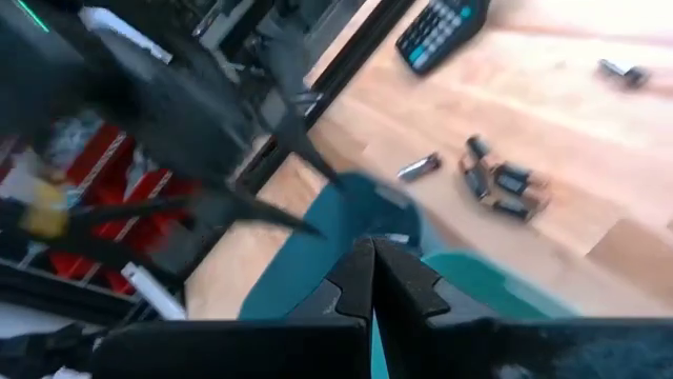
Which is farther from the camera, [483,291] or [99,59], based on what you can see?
[483,291]

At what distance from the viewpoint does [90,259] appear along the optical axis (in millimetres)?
566

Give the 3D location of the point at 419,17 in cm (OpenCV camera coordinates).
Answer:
(11.4, -25.9, 50.8)

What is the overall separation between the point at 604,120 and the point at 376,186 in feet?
0.650

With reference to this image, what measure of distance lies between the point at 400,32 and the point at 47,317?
284.0 centimetres

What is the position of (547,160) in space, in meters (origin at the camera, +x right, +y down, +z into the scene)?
(0.179, -0.026, 0.297)

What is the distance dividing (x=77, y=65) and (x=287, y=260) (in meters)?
0.243

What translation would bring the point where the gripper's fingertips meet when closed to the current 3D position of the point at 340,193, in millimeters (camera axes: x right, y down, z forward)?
(-13, -16, 240)

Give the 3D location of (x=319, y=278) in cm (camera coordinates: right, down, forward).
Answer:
(-2.6, 9.7, 37.8)

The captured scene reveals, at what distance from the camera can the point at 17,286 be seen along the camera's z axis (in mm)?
2060

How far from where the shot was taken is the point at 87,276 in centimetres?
222.3

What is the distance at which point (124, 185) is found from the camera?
211.0 cm

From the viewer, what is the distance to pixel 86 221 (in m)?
0.539

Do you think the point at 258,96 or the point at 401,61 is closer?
the point at 258,96

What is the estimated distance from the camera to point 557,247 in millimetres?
258

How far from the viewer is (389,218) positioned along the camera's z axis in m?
0.368

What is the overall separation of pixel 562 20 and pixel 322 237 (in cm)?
34.4

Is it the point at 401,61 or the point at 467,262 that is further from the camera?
the point at 401,61

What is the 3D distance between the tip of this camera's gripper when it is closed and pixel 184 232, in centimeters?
16.0

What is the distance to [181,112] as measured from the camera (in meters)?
0.182

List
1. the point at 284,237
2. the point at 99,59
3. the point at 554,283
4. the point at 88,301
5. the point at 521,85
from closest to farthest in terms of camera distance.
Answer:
the point at 99,59 → the point at 554,283 → the point at 521,85 → the point at 284,237 → the point at 88,301

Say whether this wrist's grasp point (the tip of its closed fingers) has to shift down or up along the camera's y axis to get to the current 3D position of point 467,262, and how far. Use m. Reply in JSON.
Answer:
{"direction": "down", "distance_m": 0.028}

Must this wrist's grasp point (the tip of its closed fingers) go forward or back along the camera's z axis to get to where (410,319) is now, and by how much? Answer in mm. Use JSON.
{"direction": "back", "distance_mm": 43}

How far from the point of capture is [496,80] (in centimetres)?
38.1

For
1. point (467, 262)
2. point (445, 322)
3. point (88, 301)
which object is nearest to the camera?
point (445, 322)

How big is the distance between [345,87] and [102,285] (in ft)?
8.180

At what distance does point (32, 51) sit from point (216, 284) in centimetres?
48.9
